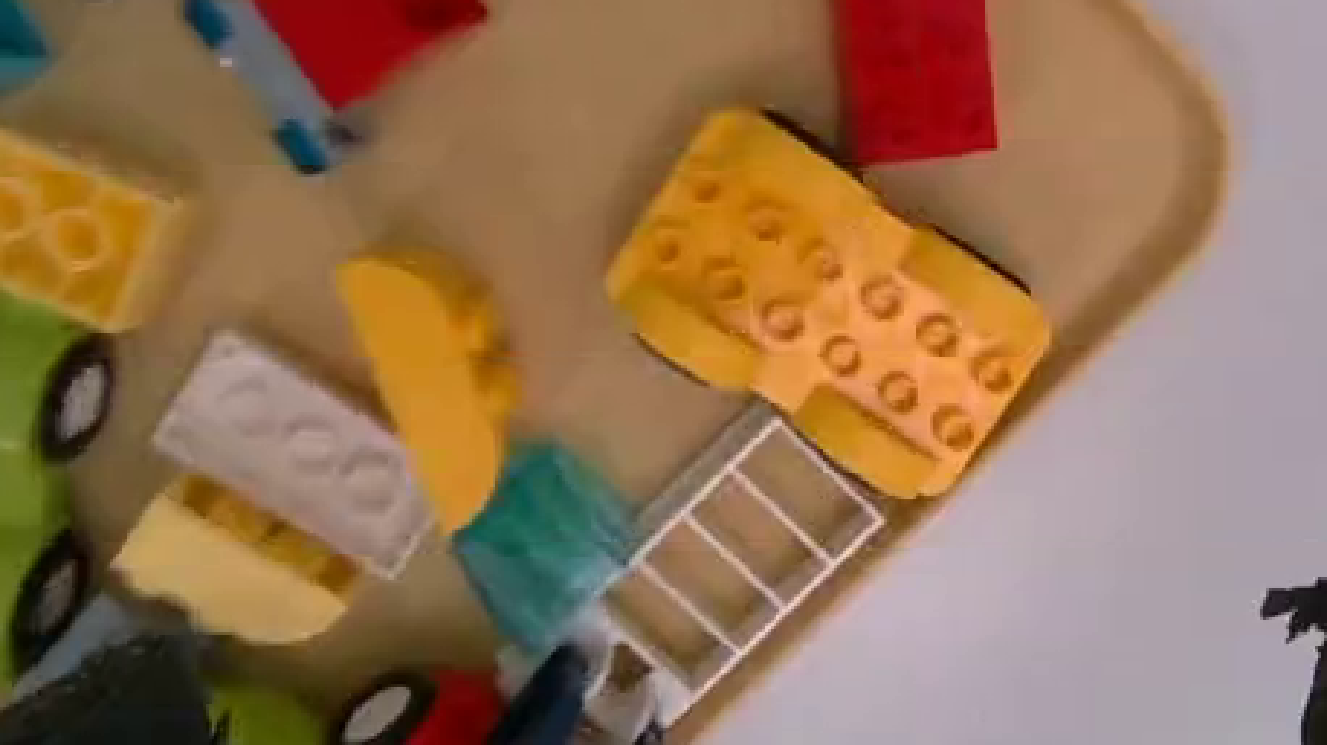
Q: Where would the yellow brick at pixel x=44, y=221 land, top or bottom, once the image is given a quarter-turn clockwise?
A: top
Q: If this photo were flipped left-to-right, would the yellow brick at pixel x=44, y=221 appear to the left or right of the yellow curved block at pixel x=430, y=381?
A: right
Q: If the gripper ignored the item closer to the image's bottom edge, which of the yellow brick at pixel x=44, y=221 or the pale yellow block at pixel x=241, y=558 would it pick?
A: the yellow brick
